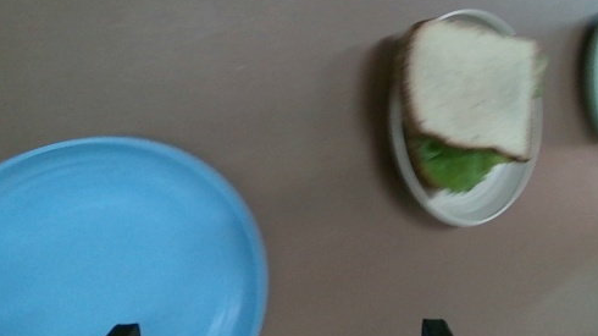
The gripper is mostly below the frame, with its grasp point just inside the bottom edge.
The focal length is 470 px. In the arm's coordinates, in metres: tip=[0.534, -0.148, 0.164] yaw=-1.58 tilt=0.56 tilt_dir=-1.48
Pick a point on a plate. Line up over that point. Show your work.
Plate: at (79, 238)
Going straight down, the gripper lands at: (163, 244)
Offset right in the picture ≈ -0.049 m
Offset up in the picture ≈ 0.010 m
Picture right, in the arm's axes = (cos(yaw), sin(yaw)) = (cos(-1.58), sin(-1.58)) = (-0.009, -1.000)
Picture up, in the arm's axes = (-sin(yaw), cos(yaw)) = (1.000, -0.009)
Move = offset right × picture right + offset up × picture up = -0.049 × (-0.009, -1.000) + 0.010 × (1.000, -0.009) = (0.010, 0.049) m
Goal = tip + move = (0.534, -0.148) + (0.010, 0.049) = (0.544, -0.099) m
Length of the move = √(0.010² + 0.049²) = 0.050 m
Lined up to begin with (within 0.02 m)? 0.050 ≥ 0.02, so no
